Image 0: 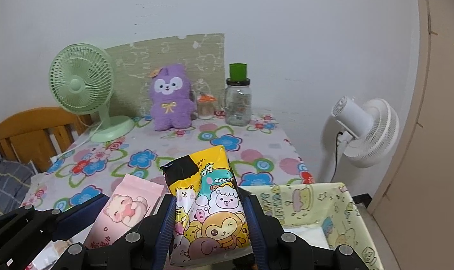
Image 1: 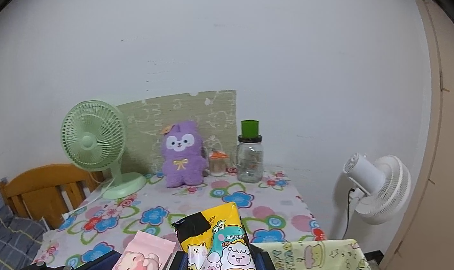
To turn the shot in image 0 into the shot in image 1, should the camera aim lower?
no

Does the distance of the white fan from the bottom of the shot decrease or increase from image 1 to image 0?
increase

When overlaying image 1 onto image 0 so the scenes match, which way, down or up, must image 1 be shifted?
up

